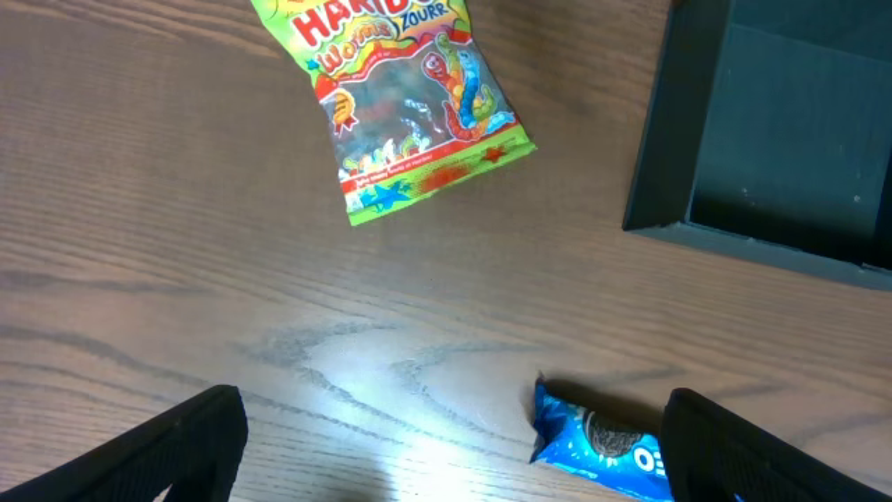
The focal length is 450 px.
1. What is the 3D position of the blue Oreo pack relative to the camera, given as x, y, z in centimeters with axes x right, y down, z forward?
(10.3, 13.4, 30.1)
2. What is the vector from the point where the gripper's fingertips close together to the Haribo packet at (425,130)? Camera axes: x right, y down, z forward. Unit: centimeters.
(-1.5, -11.6, 21.4)
